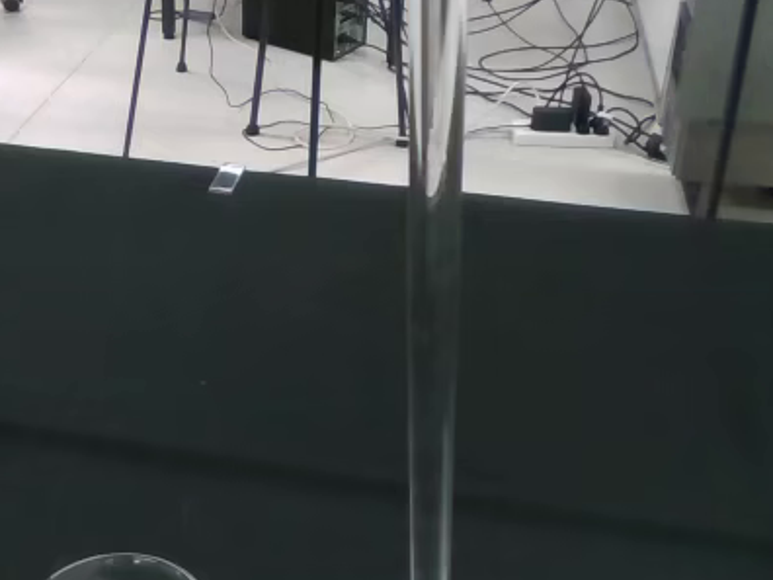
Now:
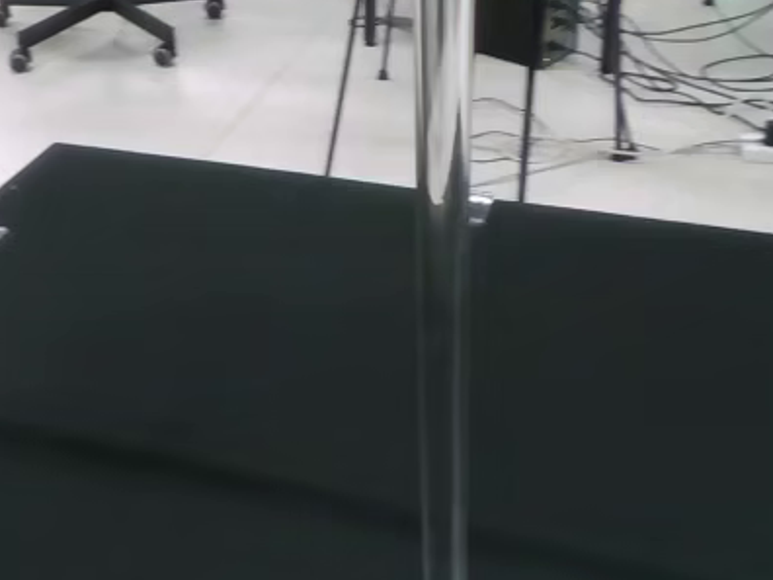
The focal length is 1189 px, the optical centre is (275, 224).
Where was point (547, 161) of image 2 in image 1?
[337, 147]
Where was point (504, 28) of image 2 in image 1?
[287, 21]
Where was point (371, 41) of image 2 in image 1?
[170, 34]
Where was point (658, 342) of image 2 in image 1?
[375, 289]
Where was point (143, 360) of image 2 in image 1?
out of view
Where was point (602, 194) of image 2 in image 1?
[387, 177]
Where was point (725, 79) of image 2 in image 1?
[498, 69]
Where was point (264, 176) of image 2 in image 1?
[27, 153]
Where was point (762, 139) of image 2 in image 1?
[530, 124]
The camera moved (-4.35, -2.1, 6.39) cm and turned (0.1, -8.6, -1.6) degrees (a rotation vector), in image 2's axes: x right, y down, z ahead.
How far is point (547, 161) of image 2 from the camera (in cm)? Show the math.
Same point in image 1: (337, 147)
Lens distortion: small
With the camera's turn undone = (337, 147) rotated by (-0.1, 8.6, 1.6) degrees = (521, 152)
Disparity in x = 521 - 547 = -26 px
Pixels from centre = 521 - 275 = 246 px
Depth = (focal length * move right - pixels from centre * move ahead) / disparity = (1189 * (-4.35) - 246 * 6.39) / (-26) = (-5172.15 - 1571.94) / (-26) = -6744.09 / (-26) = 259.4 cm
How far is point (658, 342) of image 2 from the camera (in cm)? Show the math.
Same point in image 1: (375, 289)
Lens distortion: small
With the camera's turn undone = (375, 289) rotated by (-0.1, 8.6, 1.6) degrees = (556, 298)
Disparity in x = 556 - 658 = -102 px
Pixels from centre = 556 - 275 = 281 px
Depth = (focal length * move right - pixels from centre * move ahead) / disparity = (1189 * (-4.35) - 281 * 6.39) / (-102) = (-5172.15 - 1795.59) / (-102) = -6967.74 / (-102) = 68.3 cm
